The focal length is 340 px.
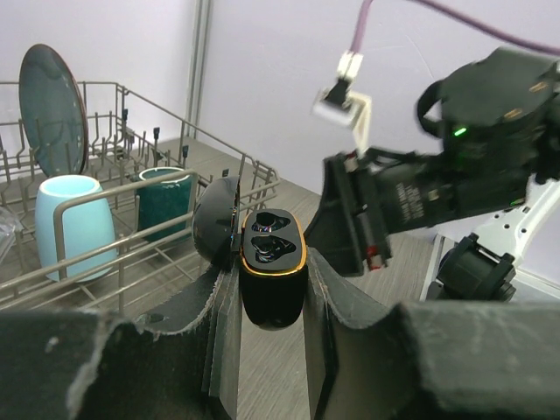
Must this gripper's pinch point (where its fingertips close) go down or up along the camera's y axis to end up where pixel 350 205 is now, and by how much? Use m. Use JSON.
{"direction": "up", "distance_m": 0.023}

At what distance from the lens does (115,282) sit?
1.470 feet

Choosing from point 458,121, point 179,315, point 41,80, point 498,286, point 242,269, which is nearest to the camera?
point 179,315

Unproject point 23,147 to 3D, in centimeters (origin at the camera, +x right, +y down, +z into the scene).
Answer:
(-44.0, -11.0, 57.9)

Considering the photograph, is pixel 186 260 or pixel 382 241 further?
pixel 186 260

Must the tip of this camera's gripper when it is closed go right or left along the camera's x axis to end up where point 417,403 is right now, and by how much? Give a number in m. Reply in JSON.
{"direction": "right", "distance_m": 0.017}

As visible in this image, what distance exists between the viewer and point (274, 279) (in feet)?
0.359

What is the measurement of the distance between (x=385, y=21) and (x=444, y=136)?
566 mm

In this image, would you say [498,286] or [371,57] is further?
[371,57]

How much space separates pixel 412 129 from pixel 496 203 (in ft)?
1.657

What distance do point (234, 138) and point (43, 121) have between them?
1.569ft

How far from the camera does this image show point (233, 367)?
0.337 feet

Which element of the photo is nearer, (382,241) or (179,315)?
(179,315)

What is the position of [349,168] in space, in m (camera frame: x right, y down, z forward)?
(0.052, -0.033, 0.262)

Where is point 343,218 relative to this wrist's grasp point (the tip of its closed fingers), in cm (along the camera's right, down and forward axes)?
(5.4, -1.3, 12.9)

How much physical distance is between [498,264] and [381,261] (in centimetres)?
24.7

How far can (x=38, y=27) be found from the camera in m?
0.578

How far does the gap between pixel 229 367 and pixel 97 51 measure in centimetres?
77.3

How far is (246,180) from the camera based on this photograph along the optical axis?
0.804 meters

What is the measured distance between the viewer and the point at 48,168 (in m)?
0.560

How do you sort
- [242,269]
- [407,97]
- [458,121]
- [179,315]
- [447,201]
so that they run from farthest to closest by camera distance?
[407,97] → [447,201] → [458,121] → [242,269] → [179,315]

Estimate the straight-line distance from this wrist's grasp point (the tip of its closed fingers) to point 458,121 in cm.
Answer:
14.1

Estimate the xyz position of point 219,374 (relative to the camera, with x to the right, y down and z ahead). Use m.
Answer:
(-0.014, 0.037, 0.078)

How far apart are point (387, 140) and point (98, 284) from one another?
0.610 m

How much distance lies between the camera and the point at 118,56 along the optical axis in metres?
0.723

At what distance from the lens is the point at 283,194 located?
789 mm

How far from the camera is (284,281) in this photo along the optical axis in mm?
110
